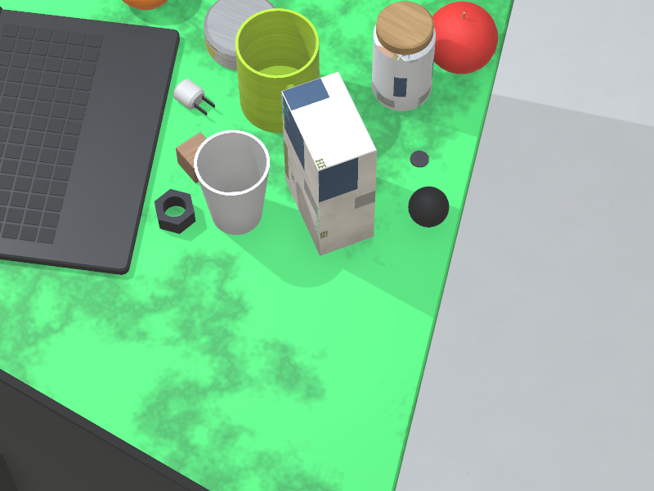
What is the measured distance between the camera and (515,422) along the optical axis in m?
2.516

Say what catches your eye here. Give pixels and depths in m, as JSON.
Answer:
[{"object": "ball", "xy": [428, 206], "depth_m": 1.908}, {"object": "jar", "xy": [403, 56], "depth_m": 1.917}]

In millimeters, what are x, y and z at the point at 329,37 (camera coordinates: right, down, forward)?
(2, -231, 2057)

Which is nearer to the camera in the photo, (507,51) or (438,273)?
(438,273)

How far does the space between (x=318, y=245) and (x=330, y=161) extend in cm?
16.0

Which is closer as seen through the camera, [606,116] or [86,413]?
[86,413]

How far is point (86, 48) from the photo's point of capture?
2036 millimetres

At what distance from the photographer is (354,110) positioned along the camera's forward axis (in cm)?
180.4

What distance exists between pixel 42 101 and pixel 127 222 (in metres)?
0.181

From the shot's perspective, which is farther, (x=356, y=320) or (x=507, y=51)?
(x=507, y=51)

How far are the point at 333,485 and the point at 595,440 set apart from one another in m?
0.782

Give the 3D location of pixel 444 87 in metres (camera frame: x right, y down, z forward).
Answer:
(0.128, -0.172, 2.024)

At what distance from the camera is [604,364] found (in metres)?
2.556

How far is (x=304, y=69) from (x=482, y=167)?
839 mm

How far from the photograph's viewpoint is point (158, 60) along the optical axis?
2.029 m

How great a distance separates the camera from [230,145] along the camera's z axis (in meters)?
1.894

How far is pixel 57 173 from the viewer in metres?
1.961

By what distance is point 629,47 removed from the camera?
280.5cm
